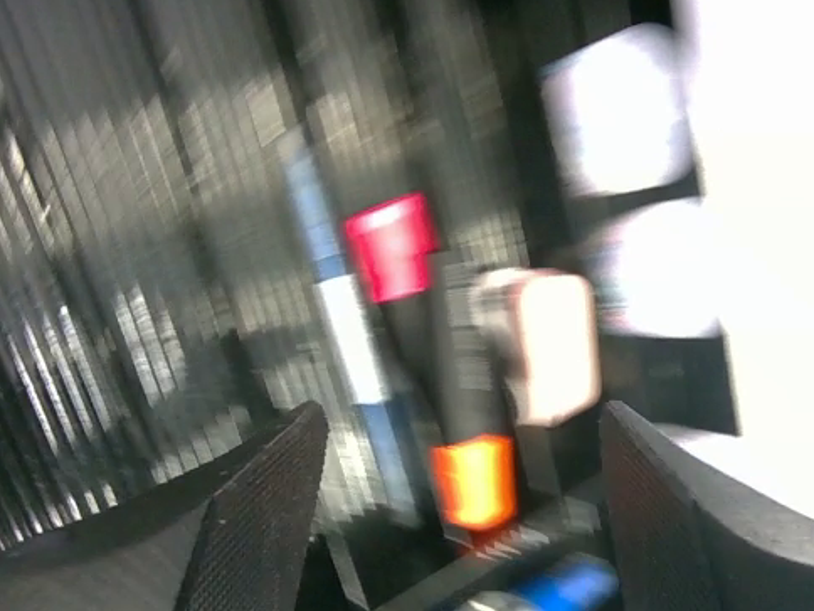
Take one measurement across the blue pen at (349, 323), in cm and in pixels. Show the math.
Physical size ~ 15.0 cm
Opposite edges: (281, 136), (418, 509)
Size in the image = sqrt((418 - 281)**2 + (509 - 136)**2) = 397 px
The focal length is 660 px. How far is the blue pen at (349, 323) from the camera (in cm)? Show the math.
Depth = focal length * physical size / size in the image = 660 * 15.0 / 397 = 24.9 cm
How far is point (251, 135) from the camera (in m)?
0.229
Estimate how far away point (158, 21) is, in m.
0.212
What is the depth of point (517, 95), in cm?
25.9
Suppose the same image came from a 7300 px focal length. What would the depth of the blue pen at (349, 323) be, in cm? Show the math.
Depth = focal length * physical size / size in the image = 7300 * 15.0 / 397 = 275.8 cm
